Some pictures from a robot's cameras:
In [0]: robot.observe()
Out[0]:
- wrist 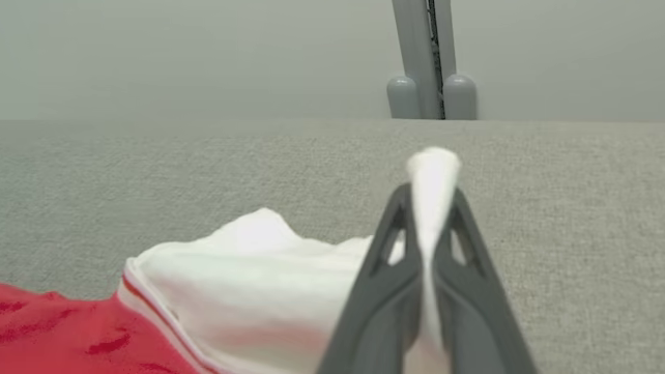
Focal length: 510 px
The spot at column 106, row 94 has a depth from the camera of 0.784 m.
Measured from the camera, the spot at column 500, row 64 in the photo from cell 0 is 0.538 m away.
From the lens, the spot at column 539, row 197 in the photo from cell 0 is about 0.230 m away.
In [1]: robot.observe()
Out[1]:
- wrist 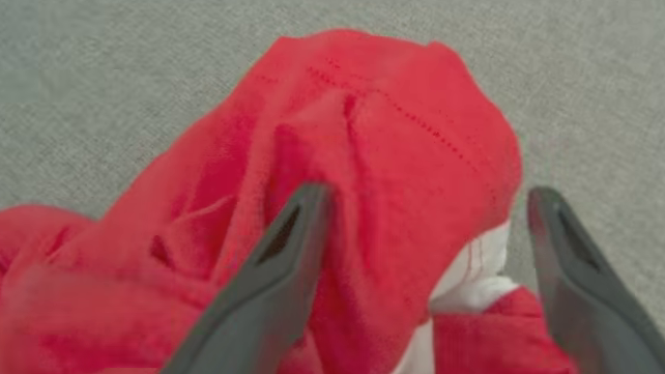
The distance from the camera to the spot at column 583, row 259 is 0.080 m.
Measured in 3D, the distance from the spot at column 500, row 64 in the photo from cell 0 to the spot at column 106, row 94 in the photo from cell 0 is 0.558 m.
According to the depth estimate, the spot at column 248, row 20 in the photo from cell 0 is 0.614 m from the camera.
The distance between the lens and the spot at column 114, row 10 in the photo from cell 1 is 0.229 m.
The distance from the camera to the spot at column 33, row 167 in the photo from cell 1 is 0.204 m.
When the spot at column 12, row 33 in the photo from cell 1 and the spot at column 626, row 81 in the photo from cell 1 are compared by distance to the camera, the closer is the spot at column 626, row 81 in the photo from cell 1.
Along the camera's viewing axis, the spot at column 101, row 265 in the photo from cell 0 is 0.259 m out.
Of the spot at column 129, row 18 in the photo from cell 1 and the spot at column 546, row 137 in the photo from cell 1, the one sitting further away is the spot at column 129, row 18 in the photo from cell 1.
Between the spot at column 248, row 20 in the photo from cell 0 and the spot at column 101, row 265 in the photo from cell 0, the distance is 0.424 m.
